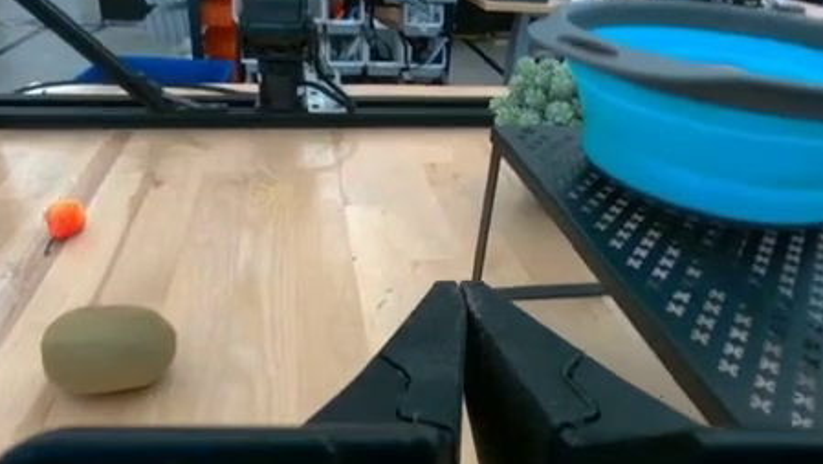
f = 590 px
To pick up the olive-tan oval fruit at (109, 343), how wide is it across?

Width-wise, the olive-tan oval fruit at (109, 343) comes in at 4.8 centimetres.

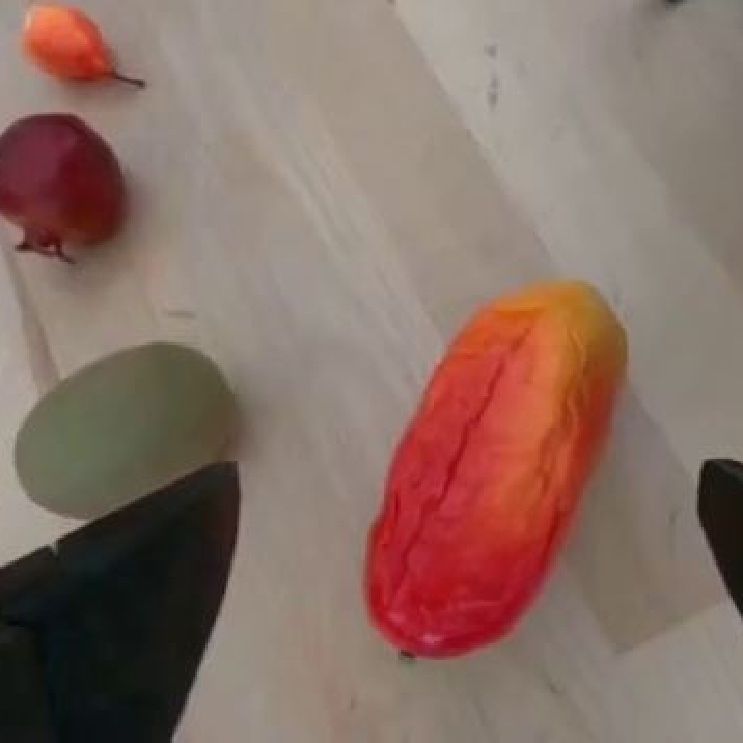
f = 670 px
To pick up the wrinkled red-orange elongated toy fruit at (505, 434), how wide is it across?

Width-wise, the wrinkled red-orange elongated toy fruit at (505, 434) comes in at 4.9 centimetres.

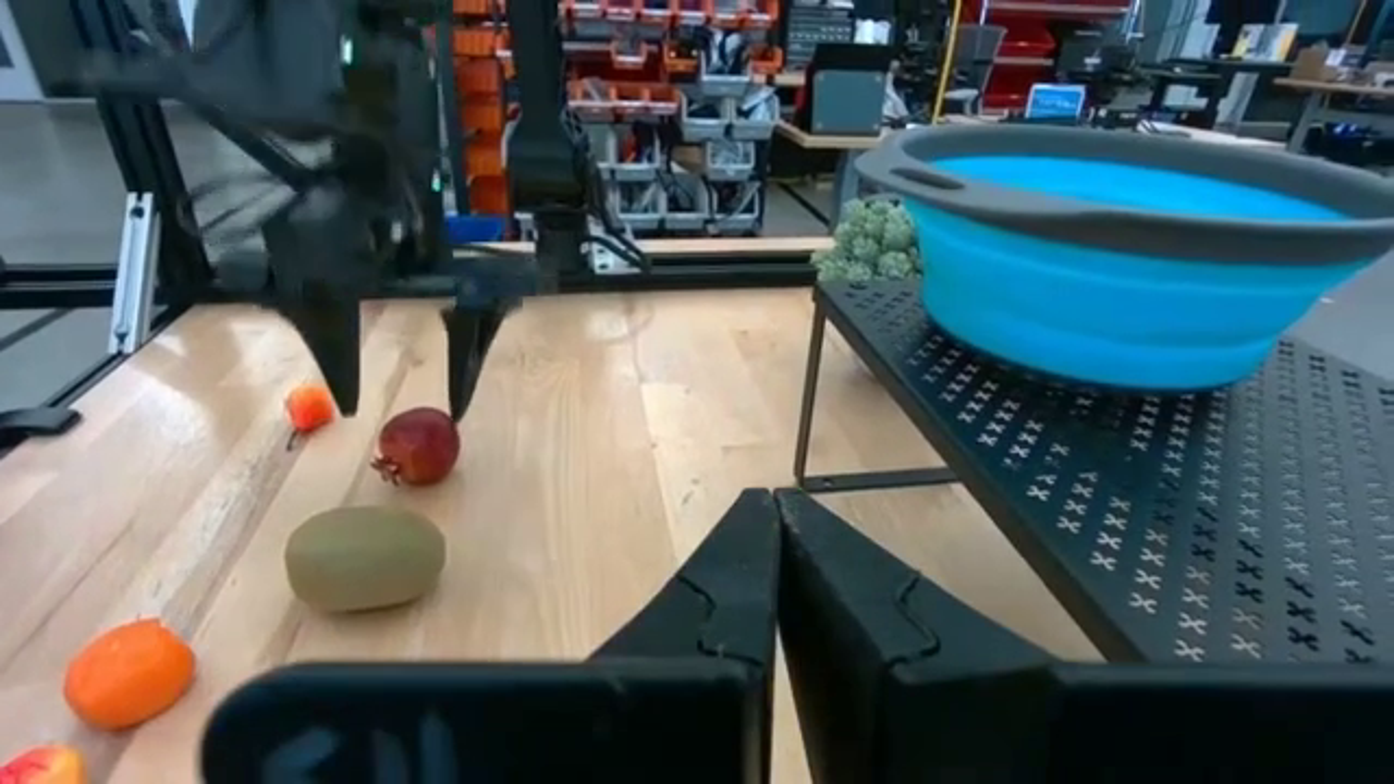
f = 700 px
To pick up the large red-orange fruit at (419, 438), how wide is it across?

Width-wise, the large red-orange fruit at (419, 438) comes in at 4.7 centimetres.

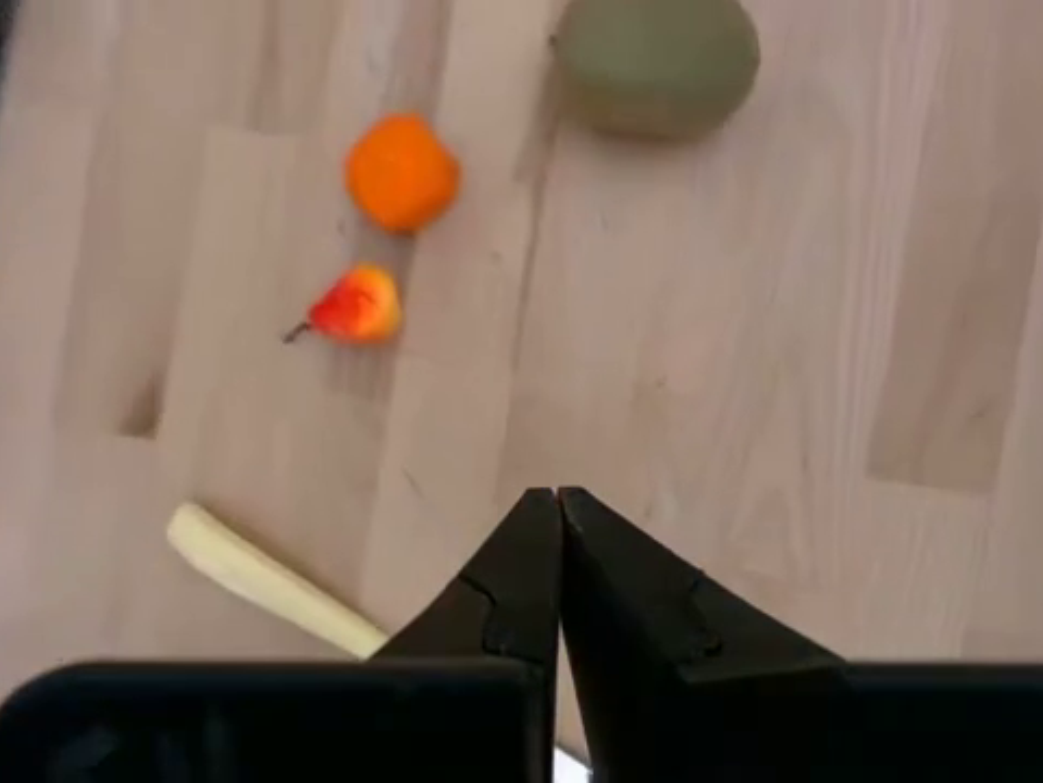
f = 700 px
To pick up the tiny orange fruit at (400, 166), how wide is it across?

Width-wise, the tiny orange fruit at (400, 166) comes in at 3.6 centimetres.

